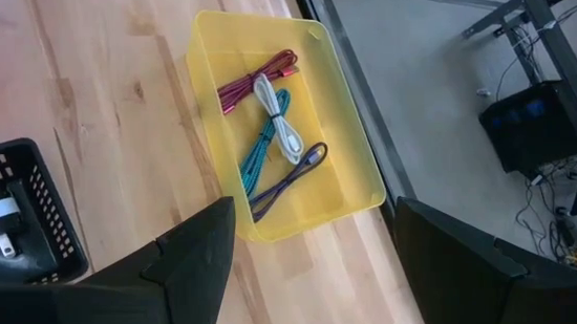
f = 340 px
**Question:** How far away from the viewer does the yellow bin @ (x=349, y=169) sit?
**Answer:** 46.6 cm

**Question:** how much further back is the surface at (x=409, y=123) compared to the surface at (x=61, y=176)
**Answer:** 172.2 cm

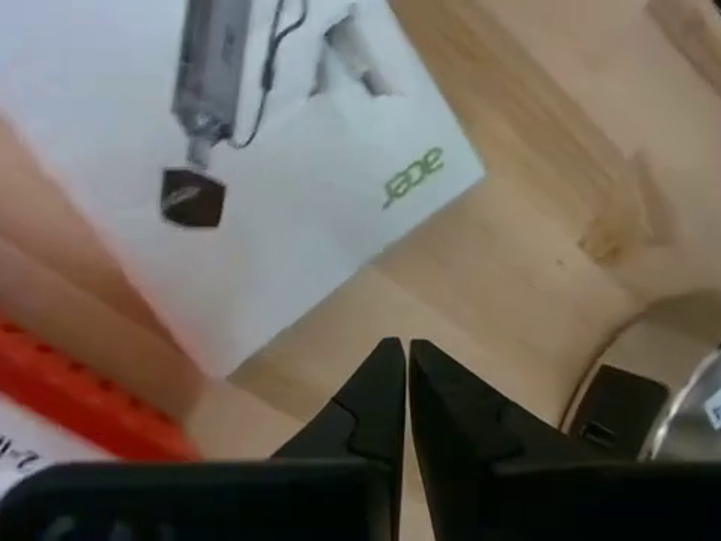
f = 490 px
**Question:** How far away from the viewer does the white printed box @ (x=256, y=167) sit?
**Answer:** 12.6 cm

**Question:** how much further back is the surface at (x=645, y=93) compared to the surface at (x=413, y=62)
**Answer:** 3.6 cm

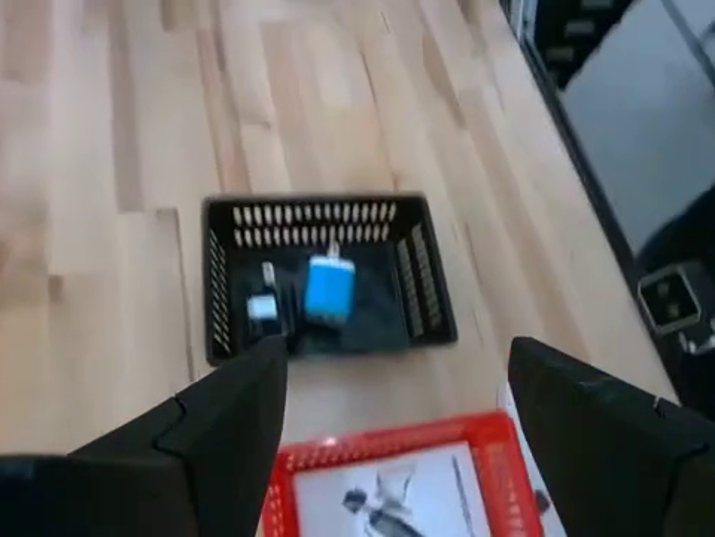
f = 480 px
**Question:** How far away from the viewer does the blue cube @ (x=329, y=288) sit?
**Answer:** 32.6 cm

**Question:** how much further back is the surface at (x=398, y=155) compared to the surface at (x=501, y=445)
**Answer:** 14.6 cm

